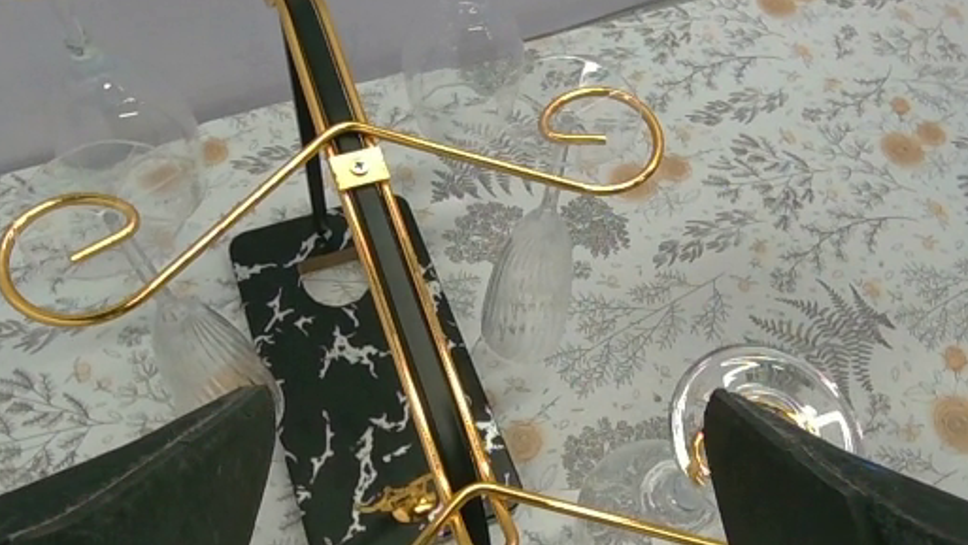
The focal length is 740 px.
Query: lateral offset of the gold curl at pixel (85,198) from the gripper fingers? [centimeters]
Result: Left by 14.8cm
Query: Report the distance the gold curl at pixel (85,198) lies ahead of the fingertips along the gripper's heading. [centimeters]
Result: 12.1cm
